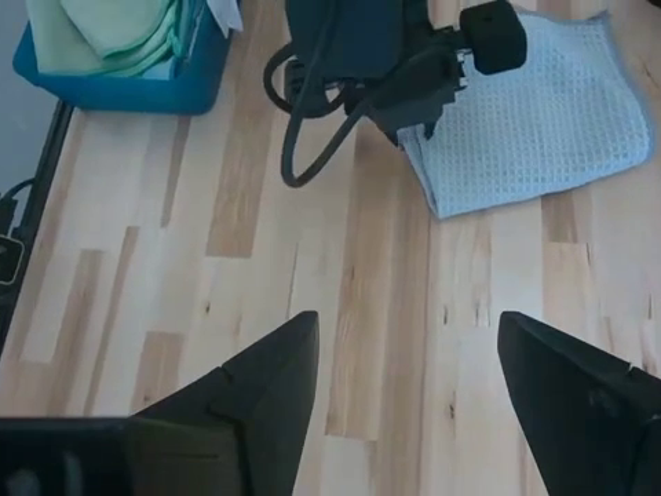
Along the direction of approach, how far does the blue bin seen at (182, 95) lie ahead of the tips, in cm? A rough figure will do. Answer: approximately 37 centimeters
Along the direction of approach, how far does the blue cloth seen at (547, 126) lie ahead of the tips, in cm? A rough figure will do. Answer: approximately 34 centimeters
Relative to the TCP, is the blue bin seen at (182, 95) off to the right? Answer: nope
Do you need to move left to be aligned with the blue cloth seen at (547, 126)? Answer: nope
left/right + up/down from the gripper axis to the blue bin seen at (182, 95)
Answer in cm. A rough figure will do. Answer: 19 centimeters left, then 4 centimeters up
